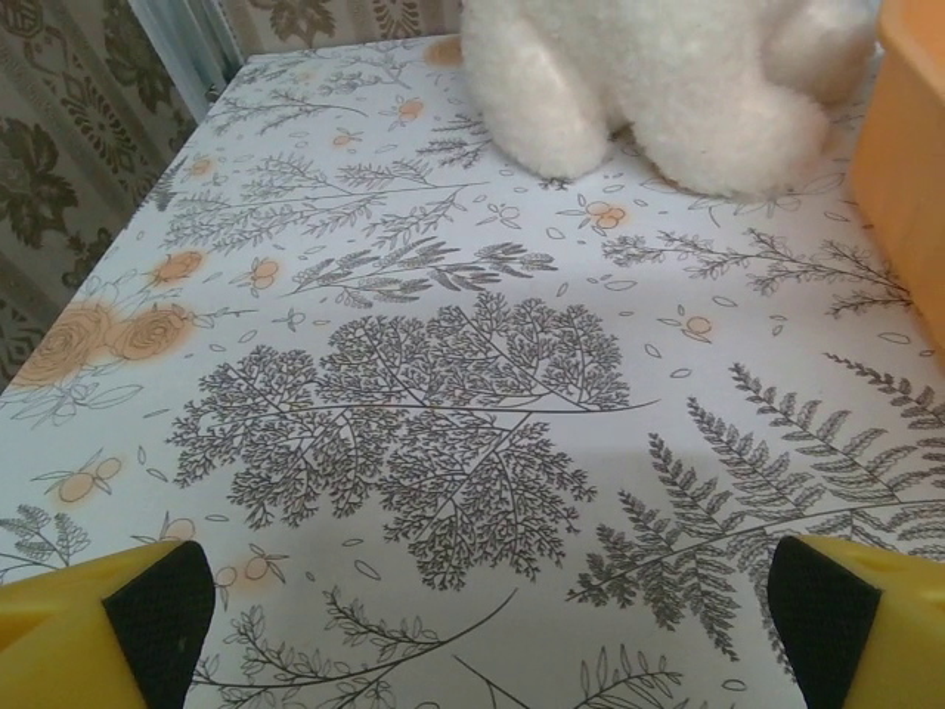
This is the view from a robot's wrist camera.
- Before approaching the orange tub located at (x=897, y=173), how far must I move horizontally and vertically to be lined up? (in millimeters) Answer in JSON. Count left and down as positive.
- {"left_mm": -132, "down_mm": -45}
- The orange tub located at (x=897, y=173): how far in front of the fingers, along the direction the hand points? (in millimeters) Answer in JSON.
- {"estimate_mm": 120}
